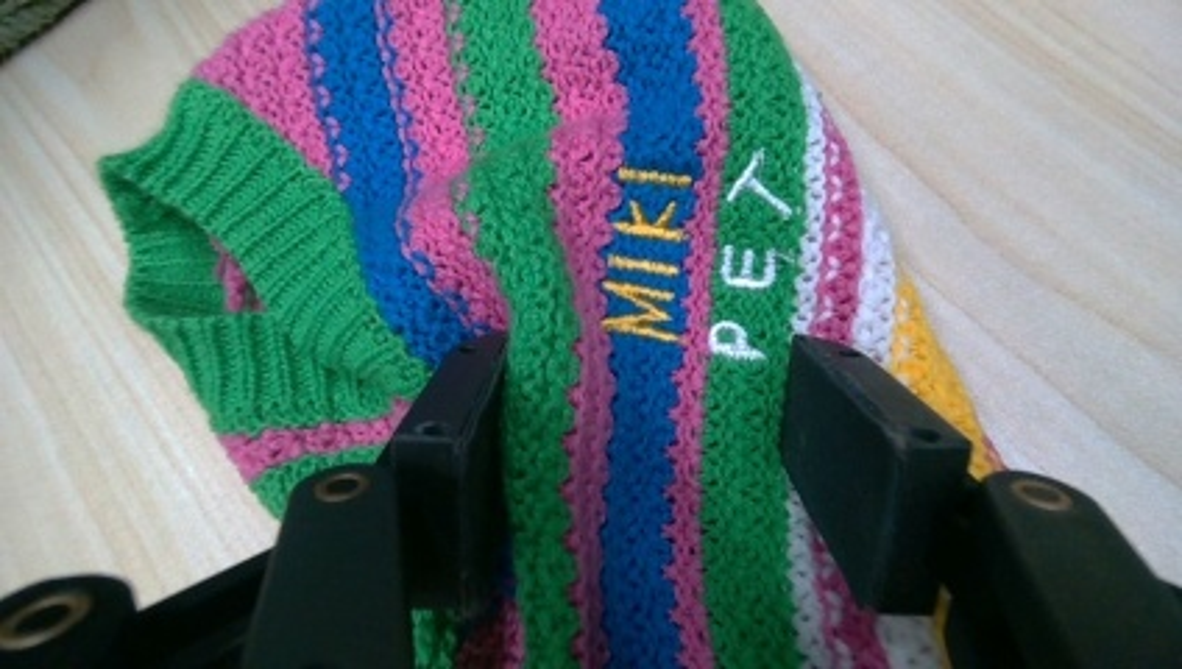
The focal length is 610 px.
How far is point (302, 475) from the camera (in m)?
0.099
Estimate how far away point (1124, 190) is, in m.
0.116
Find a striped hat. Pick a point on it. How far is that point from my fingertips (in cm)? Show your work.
Where the fingertips would meet: at (638, 369), depth: about 11.2 cm
Striped hat: at (433, 174), depth: about 10.4 cm
Forward = object depth - fingertip depth = 10.4 - 11.2 = -0.8 cm
Right of the fingertips: about -3.6 cm
Down from the fingertips: about -3.4 cm
Total distance = sqrt(forward^2 + right^2 + down^2) = sqrt((-0.8)^2 + (-3.6)^2 + (-3.4)^2) = 5.0 cm
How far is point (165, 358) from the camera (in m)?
0.140
